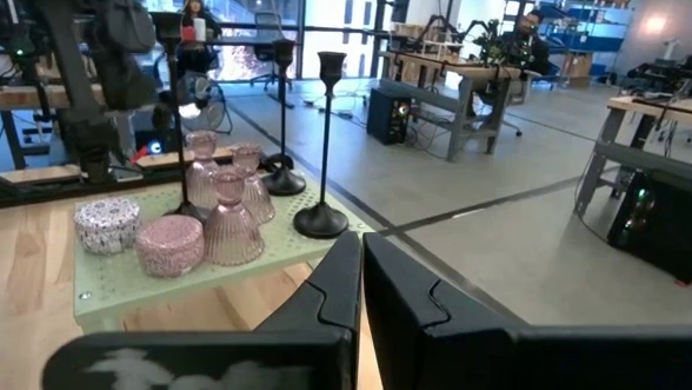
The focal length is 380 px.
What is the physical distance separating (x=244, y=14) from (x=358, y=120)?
210.0cm

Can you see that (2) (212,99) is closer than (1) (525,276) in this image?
No

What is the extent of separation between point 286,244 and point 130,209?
17.0 centimetres

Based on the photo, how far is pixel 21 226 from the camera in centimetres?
63.7

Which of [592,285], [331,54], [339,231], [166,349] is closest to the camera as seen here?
[166,349]

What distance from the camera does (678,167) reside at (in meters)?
2.20

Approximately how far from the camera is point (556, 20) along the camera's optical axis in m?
4.94

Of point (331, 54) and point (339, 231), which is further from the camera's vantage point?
point (339, 231)

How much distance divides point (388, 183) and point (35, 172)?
2.42m

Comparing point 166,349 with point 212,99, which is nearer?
point 166,349

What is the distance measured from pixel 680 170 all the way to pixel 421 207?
145.6cm

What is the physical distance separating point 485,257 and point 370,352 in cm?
187.8

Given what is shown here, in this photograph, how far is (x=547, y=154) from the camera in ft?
12.79

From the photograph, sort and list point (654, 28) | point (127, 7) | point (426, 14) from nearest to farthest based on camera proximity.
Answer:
point (127, 7) < point (426, 14) < point (654, 28)

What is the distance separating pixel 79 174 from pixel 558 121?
5.27 meters

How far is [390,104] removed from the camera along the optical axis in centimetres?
361.2

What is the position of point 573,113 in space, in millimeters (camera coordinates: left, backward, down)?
(-3020, -5133, -1081)

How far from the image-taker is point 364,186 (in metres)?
2.92

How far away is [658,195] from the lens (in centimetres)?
219.6

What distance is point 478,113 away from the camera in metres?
3.72

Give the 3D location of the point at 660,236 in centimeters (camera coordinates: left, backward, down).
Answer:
(-178.6, -222.1, 23.3)

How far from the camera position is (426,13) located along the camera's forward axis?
4.24 m

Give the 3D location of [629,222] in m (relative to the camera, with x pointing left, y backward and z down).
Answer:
(-1.702, -2.346, 0.162)
